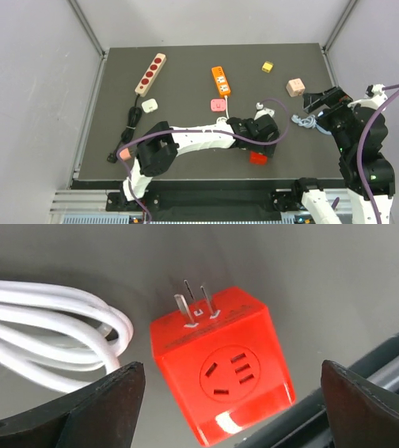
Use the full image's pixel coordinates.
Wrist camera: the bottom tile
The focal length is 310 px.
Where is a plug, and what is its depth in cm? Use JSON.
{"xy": [225, 377], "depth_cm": 15.1}
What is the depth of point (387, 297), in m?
0.239
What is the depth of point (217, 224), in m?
0.187
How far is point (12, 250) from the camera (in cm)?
16.2
